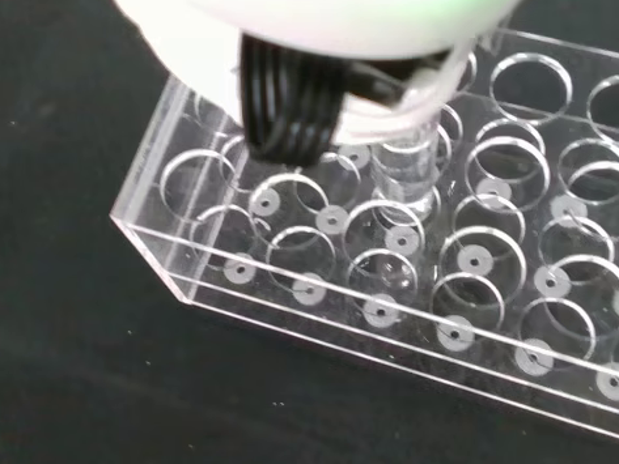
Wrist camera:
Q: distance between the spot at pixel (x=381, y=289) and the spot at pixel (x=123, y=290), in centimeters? About 8.5 centimeters.
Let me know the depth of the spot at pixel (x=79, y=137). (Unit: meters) Depth: 0.287 meters.
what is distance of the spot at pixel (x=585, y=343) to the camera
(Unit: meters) That's 0.246 meters.
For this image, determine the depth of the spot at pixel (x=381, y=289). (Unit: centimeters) Roughly 25.7 centimeters from the viewpoint.
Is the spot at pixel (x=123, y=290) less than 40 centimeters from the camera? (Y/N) Y
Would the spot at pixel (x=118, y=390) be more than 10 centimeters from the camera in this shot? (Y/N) Y
